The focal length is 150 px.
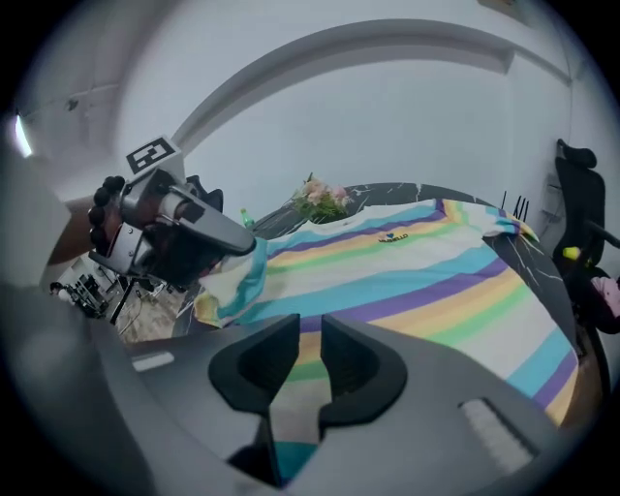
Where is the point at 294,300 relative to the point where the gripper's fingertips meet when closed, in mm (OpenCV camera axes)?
(-19, 26, 85)

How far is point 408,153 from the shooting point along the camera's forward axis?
63.1 cm

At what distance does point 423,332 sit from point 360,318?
0.222 ft

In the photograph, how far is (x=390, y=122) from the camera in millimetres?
568

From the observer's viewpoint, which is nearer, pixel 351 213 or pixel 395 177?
pixel 351 213

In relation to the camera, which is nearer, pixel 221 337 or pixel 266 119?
pixel 221 337

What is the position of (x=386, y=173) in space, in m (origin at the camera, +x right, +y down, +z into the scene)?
(0.407, -0.391, 0.730)

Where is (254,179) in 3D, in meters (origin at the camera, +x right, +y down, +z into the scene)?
(-0.427, -0.458, 0.961)

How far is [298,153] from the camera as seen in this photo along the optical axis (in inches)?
31.05

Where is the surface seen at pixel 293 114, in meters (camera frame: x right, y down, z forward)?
(-0.117, -0.725, 0.663)

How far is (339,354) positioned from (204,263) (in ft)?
0.506

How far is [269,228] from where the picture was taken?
1.462 ft

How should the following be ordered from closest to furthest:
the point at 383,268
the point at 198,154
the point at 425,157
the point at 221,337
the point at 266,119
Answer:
the point at 221,337, the point at 383,268, the point at 425,157, the point at 266,119, the point at 198,154

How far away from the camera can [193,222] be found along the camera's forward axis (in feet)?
0.380

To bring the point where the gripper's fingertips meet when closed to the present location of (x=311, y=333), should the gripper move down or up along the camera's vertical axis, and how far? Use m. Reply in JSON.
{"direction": "down", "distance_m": 0.048}

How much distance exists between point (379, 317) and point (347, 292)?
0.168 feet

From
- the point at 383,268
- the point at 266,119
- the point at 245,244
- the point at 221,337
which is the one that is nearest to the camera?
the point at 221,337

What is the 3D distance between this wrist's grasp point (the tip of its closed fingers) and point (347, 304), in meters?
0.079

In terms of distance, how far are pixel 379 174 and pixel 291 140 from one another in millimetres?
548

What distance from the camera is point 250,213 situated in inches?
45.05

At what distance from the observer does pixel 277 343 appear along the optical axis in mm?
76

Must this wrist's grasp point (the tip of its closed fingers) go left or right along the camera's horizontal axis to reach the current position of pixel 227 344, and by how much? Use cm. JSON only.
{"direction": "left", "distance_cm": 3.1}

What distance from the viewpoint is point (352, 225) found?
30.8cm

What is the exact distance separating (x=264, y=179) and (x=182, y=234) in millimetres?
955

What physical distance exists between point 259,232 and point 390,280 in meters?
0.386

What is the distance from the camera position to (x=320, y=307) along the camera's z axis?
17.3 centimetres
